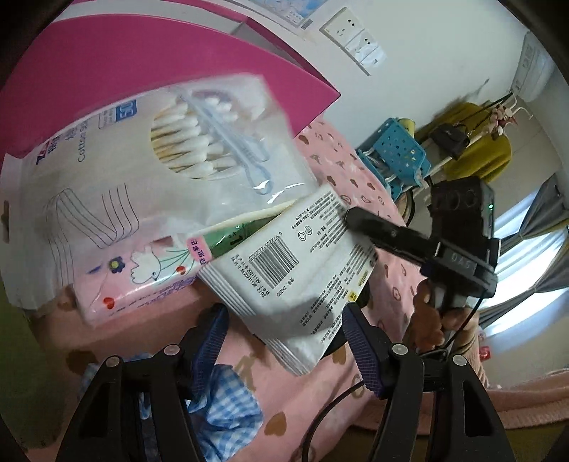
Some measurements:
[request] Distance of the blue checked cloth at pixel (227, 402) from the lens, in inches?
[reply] 3.1 in
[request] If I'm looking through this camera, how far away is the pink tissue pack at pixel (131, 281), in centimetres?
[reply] 7.4 cm
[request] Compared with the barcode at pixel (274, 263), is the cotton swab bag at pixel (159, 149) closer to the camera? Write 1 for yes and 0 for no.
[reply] 1
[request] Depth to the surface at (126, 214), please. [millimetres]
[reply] 68 mm
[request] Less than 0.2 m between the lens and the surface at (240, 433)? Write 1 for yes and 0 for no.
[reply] 1
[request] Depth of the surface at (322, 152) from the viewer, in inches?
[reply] 13.0 in
